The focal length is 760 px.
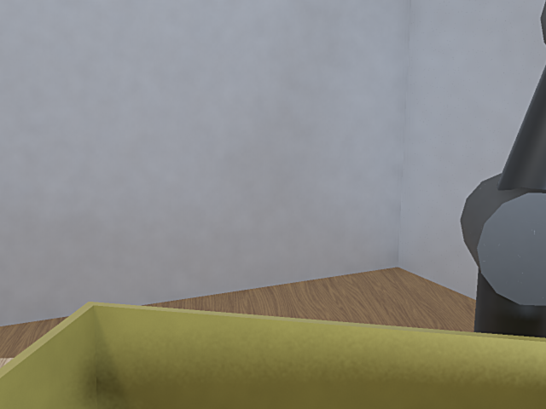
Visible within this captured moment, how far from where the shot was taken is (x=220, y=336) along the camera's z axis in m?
0.570

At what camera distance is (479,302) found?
684 millimetres

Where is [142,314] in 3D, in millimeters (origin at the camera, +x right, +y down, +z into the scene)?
(-98, 83, 578)

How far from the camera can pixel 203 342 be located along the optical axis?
57.3 cm

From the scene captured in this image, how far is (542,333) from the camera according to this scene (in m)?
0.658

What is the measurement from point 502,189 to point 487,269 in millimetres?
75

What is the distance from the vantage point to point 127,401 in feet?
1.955

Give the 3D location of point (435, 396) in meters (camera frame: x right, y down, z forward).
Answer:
(0.117, 0.138, 0.547)

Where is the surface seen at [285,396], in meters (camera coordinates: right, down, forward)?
(0.009, 0.143, 0.569)

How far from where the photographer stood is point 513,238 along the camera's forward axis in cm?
62.5

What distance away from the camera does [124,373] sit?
59.1cm

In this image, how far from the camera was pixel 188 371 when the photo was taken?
581 millimetres

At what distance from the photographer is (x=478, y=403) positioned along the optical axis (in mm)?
542

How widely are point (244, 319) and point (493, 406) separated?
188 millimetres
